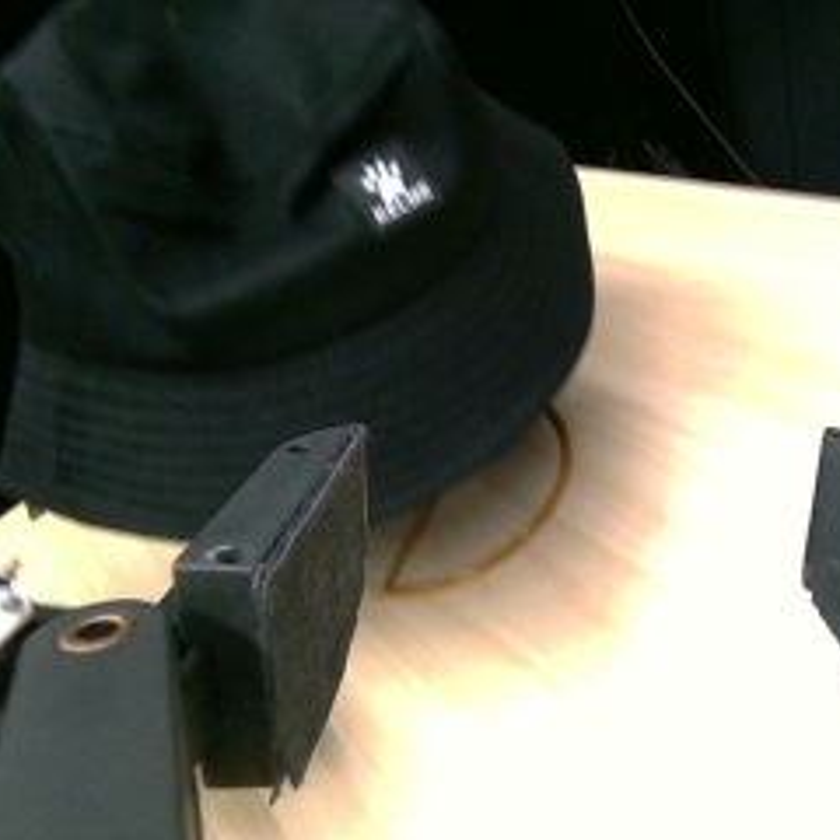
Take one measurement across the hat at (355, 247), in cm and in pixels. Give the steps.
Real size ≈ 23.5 cm
Edge pixels: (14, 279), (582, 227)
Size in pixels = √((582 − 14)² + (279 − 227)²) = 570 px
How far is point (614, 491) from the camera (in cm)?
37.6
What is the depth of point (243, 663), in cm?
6.8
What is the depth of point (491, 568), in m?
0.37
